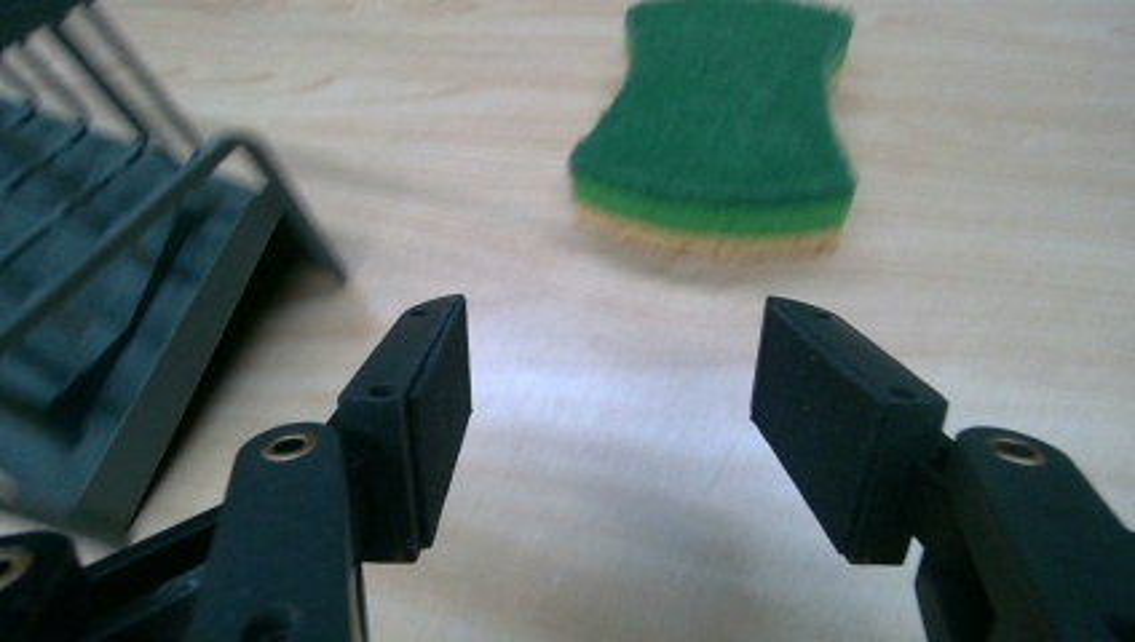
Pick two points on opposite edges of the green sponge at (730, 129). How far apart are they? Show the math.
Physical size ~ 6.6 cm
Edges: (592, 129), (833, 129)
Apparent size = 833 - 592 = 241 px
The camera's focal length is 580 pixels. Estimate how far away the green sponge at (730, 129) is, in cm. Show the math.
Depth = focal length * physical size / apparent size = 580 * 6.6 / 241 = 15.9 cm
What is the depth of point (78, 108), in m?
0.27
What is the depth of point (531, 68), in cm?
23.7
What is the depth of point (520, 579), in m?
0.13
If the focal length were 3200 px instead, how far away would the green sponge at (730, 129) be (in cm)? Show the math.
Depth = focal length * physical size / apparent size = 3200 * 6.6 / 241 = 87.6 cm
